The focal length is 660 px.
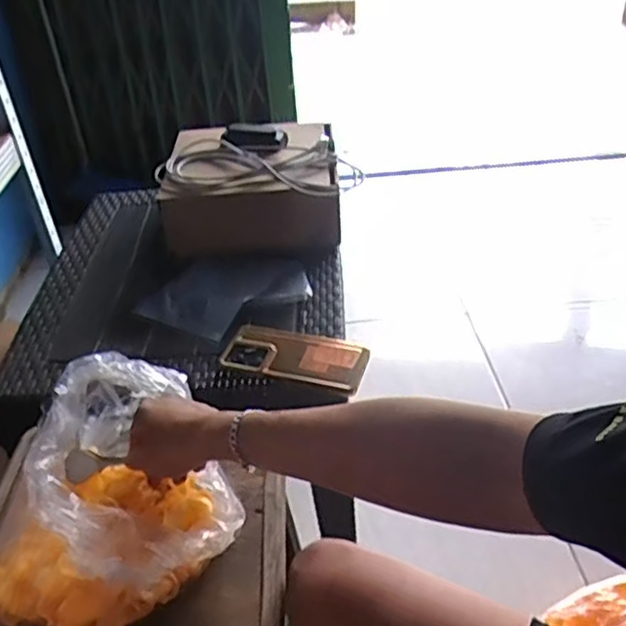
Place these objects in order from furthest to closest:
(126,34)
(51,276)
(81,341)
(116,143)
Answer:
1. (116,143)
2. (126,34)
3. (51,276)
4. (81,341)

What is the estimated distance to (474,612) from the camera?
0.505 metres

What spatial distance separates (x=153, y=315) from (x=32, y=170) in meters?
0.407

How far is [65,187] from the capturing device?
194.8 cm

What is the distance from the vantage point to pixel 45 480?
52.6 cm

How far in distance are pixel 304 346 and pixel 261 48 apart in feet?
4.081

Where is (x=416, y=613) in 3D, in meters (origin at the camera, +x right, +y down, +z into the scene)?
(0.079, 0.228, 0.500)

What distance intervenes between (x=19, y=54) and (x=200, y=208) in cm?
118.3

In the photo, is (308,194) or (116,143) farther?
(116,143)

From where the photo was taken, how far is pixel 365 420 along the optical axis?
46.2 centimetres

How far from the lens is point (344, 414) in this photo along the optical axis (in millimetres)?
471

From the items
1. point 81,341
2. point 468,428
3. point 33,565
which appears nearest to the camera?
point 468,428

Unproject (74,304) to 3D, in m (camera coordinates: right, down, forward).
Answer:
(-0.332, -0.012, 0.915)

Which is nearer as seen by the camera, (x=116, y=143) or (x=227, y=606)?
(x=227, y=606)

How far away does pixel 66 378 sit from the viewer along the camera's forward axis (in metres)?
0.572

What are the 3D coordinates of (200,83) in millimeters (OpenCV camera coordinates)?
(-319, -650, 1864)

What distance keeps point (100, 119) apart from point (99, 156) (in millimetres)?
113

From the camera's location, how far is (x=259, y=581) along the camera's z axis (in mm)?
571

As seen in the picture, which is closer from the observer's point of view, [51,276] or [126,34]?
[51,276]

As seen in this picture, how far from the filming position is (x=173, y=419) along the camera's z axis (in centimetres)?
53.8

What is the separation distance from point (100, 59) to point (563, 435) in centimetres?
174.9

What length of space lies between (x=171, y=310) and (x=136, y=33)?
115.6 cm

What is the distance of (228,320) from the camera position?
0.842 m
